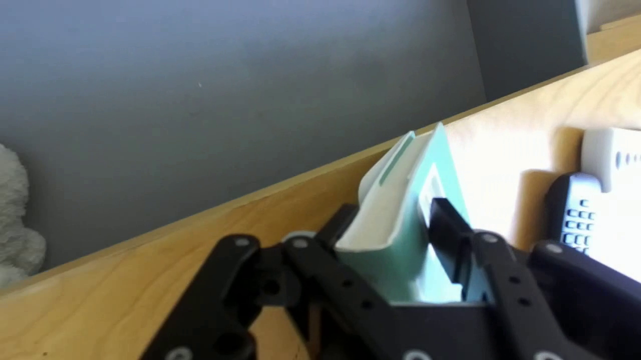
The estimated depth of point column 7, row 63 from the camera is 345 mm.
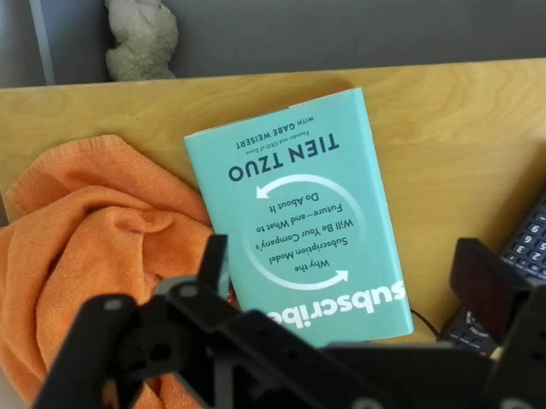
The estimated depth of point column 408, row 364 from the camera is 91 mm.
